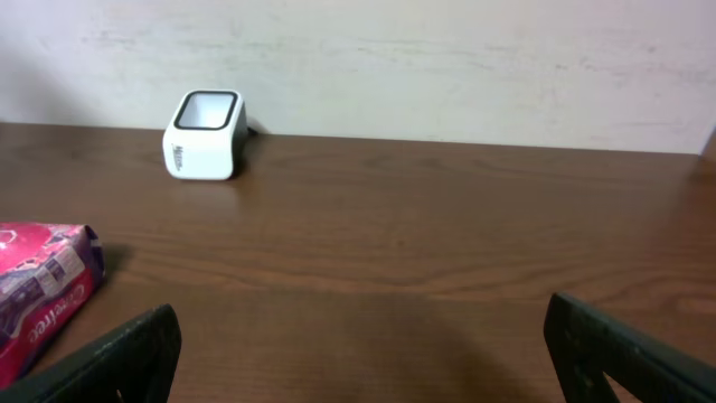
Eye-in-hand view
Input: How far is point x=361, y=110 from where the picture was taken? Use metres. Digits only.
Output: 0.577
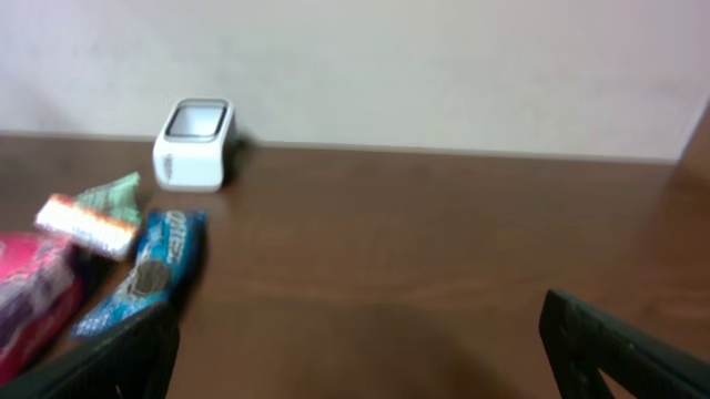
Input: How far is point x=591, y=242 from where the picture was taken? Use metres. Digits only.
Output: 0.402
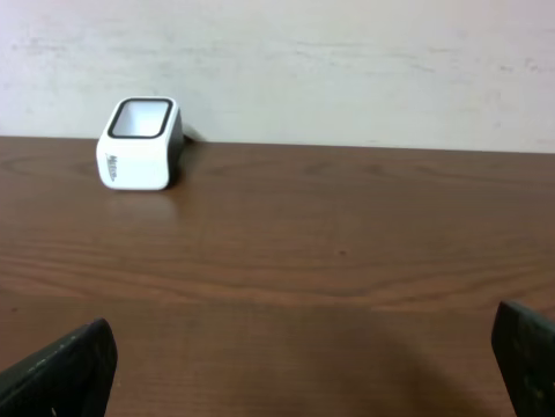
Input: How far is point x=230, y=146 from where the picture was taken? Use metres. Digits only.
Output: 0.600
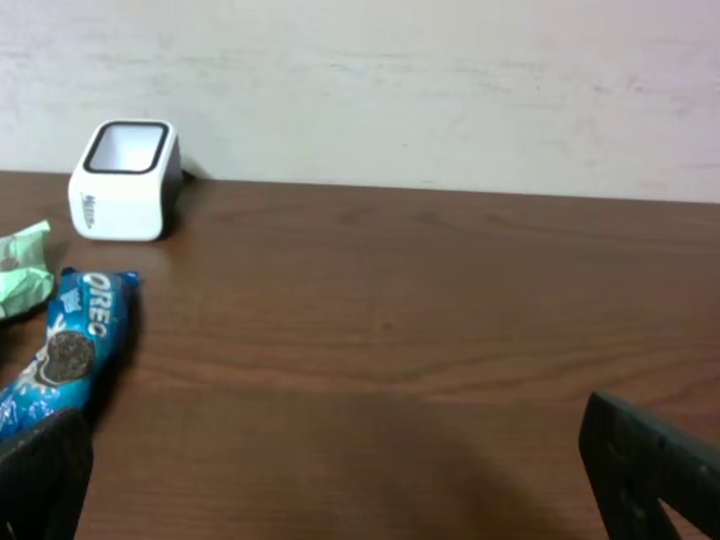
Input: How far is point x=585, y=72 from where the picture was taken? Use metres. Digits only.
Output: 0.536
